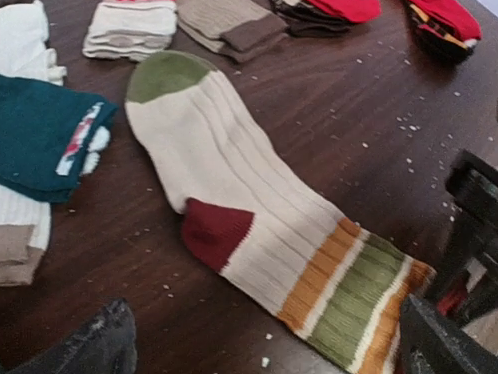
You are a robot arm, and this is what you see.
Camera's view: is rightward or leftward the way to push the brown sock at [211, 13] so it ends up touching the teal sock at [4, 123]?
leftward
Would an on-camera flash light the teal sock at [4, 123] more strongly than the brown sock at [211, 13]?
yes
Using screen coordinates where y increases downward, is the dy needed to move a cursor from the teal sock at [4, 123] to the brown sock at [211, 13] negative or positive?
negative
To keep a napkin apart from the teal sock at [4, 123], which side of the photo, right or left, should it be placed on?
right
